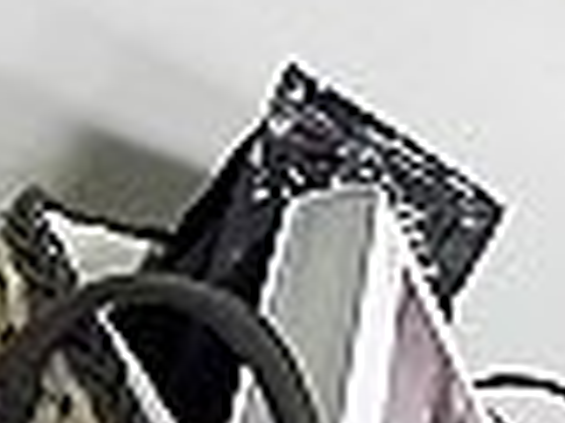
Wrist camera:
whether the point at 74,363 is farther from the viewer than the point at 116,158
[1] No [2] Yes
1
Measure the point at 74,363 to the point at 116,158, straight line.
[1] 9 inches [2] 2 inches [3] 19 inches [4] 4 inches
1
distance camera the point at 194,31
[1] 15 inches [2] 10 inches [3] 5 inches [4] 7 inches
1
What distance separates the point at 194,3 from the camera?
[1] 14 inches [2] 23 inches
1
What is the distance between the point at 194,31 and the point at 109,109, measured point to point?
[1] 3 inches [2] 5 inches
1
